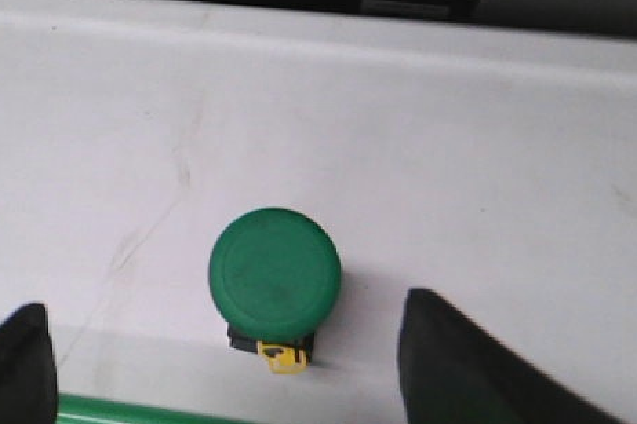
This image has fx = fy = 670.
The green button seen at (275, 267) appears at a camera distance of 18 centimetres.
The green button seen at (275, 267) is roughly 4 centimetres across.
